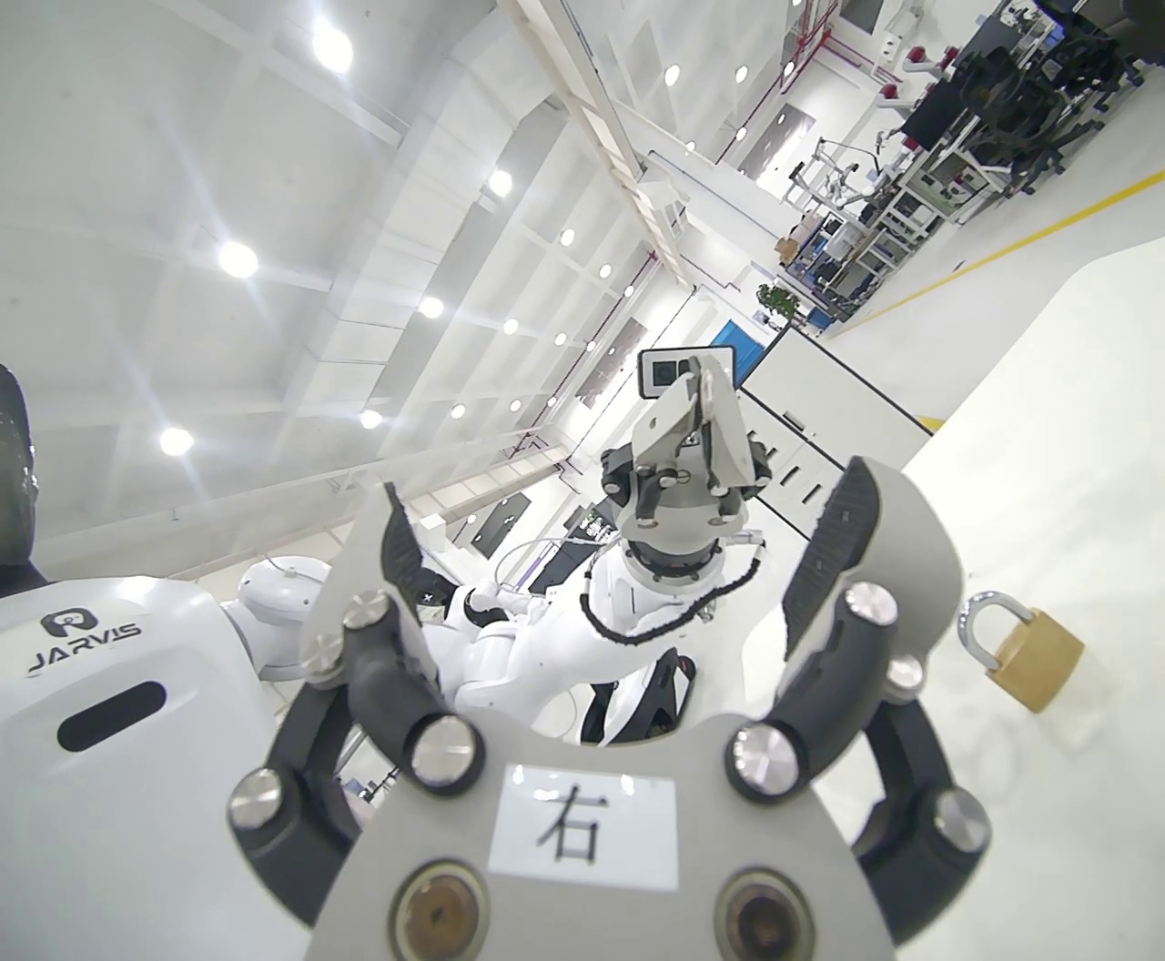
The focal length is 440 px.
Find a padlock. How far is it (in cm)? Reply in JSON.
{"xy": [1038, 668], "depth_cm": 22.2}
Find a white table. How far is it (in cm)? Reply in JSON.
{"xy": [1073, 408], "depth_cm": 35.0}
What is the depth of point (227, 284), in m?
2.93
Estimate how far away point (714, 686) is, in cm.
223.1
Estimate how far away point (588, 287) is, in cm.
651.3
